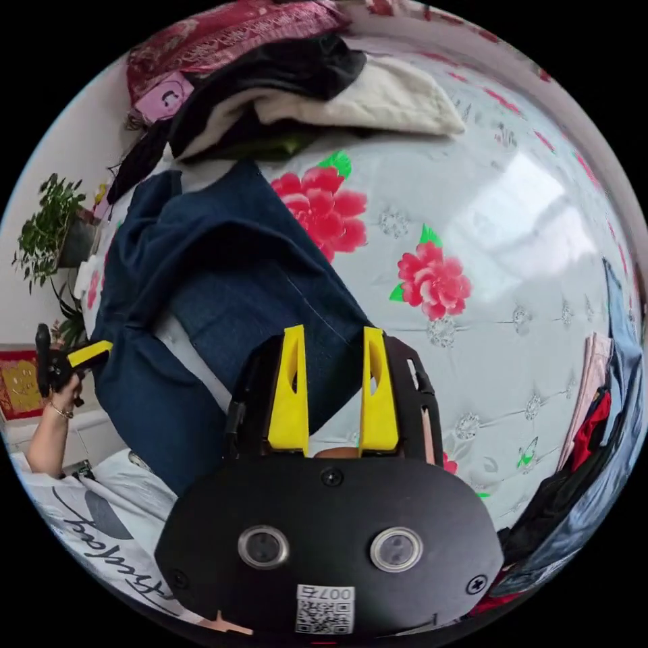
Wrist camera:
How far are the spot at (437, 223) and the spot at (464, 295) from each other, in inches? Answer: 3.2 inches
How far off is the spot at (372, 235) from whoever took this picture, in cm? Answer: 17.7 centimeters
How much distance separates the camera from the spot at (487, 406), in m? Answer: 0.154 meters
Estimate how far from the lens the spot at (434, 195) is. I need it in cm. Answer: 16.3 centimeters
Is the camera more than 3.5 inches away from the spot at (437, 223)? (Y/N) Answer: Y
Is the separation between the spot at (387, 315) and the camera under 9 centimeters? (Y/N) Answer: N
